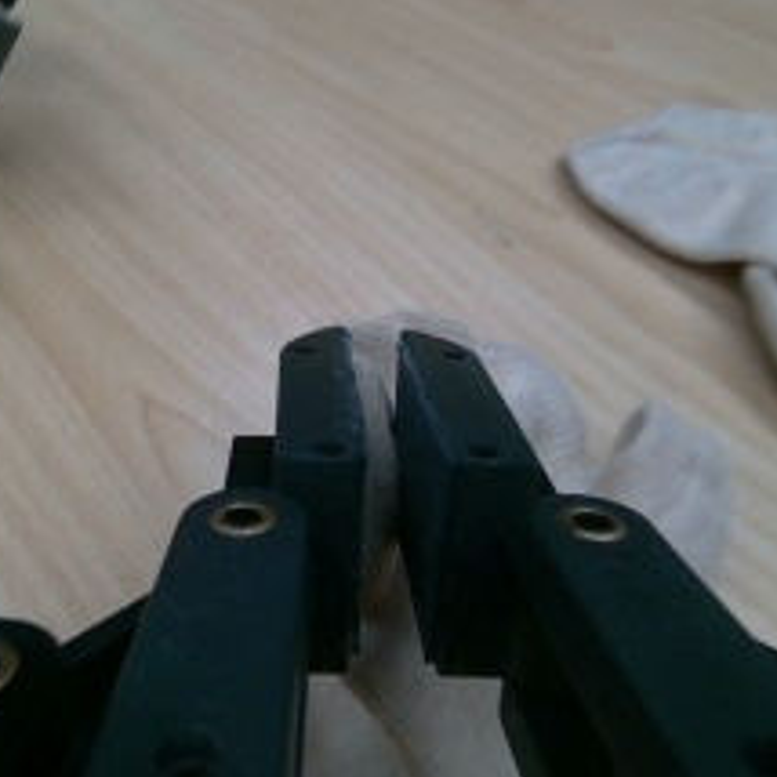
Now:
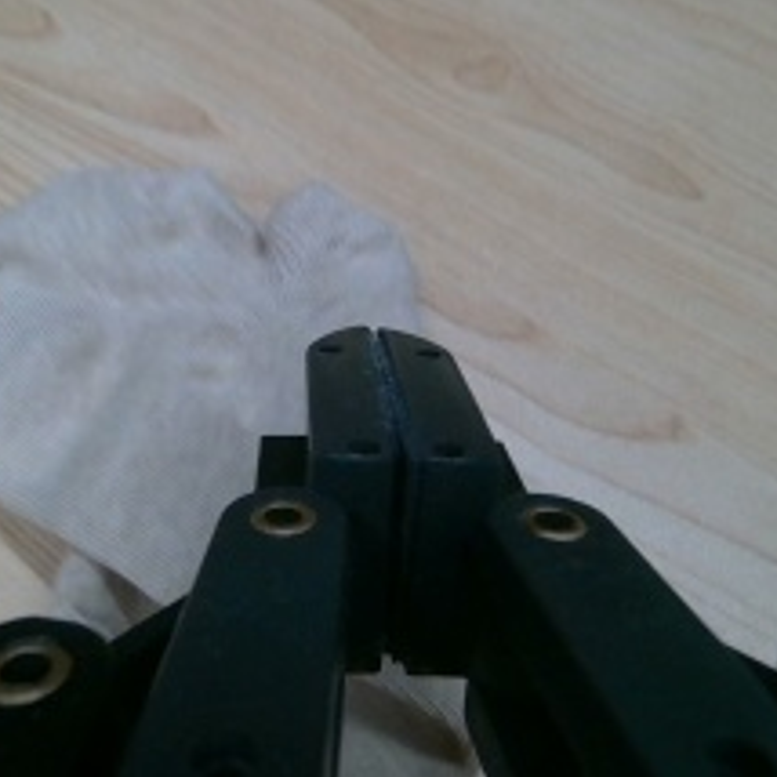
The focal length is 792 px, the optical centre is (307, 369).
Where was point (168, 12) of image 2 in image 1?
[685, 45]
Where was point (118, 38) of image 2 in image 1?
[656, 55]
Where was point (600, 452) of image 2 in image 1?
out of view
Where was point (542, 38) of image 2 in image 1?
out of view
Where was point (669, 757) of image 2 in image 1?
on the gripper
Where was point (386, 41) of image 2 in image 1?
out of view
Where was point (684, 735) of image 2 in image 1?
on the gripper
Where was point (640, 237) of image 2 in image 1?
out of view
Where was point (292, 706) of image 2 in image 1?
on the gripper
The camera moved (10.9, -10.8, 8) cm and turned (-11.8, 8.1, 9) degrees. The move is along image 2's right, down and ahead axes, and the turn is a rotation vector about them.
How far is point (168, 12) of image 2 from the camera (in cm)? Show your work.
Same point in image 1: (685, 45)
Lens distortion: small
Without the rotation = (685, 45) rotated by (11.8, -8.1, -9) degrees = (521, -194)
Parallax in x = 521 - 168 = 353 px
Pixels from centre = 521 - 307 = 214 px
Depth = (focal length * move right - pixels from centre * move ahead) / parallax = (792 * 10.9 - 214 * 8) / 353 = (8632.8 - 1712) / 353 = 6920.8 / 353 = 19.6 cm
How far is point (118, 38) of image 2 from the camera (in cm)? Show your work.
Same point in image 1: (656, 55)
Lens distortion: small
Without the rotation = (656, 55) rotated by (11.8, -8.1, -9) degrees = (493, -179)
Parallax in x = 493 - 118 = 375 px
Pixels from centre = 493 - 307 = 186 px
Depth = (focal length * move right - pixels from centre * move ahead) / parallax = (792 * 10.9 - 186 * 8) / 375 = (8632.8 - 1488) / 375 = 7144.8 / 375 = 19.1 cm
